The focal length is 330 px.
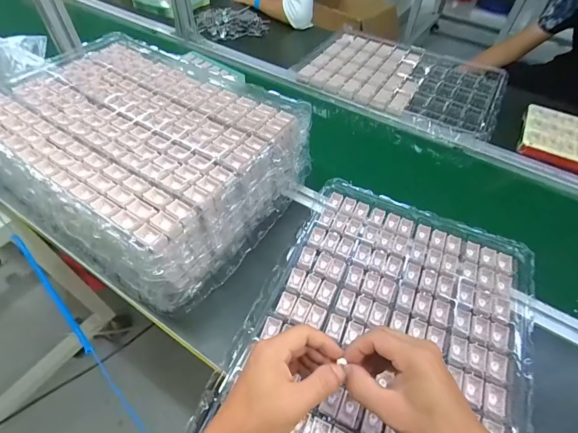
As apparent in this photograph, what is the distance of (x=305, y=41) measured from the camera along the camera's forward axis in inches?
42.74

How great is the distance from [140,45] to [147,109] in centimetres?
23.1

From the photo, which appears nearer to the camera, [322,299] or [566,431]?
[322,299]

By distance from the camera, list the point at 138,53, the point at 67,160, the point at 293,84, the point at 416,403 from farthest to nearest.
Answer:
the point at 293,84 → the point at 138,53 → the point at 67,160 → the point at 416,403

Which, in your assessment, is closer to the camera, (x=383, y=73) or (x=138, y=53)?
(x=138, y=53)

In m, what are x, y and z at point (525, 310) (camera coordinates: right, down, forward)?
(0.347, 0.138, 0.478)

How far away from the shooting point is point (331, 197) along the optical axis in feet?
1.958

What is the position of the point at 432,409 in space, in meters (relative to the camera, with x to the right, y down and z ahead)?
(0.118, 0.159, 0.268)

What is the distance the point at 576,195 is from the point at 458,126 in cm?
26.9

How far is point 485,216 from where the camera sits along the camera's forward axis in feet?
2.999

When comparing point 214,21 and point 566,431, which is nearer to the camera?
point 566,431

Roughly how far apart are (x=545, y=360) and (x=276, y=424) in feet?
1.564

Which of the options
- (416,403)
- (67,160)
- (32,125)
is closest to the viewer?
(416,403)

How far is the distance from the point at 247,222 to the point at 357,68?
61.5 centimetres

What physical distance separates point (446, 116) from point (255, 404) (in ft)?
2.493

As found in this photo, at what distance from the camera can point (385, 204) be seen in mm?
571

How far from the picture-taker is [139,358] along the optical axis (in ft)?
3.403

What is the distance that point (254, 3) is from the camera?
1.153 meters

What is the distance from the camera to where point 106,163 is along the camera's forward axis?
466 mm

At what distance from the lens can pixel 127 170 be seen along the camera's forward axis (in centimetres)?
45.9

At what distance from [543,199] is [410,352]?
66.4 centimetres

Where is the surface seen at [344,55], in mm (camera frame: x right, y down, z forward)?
(159, -462, 931)

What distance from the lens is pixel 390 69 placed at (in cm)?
89.9
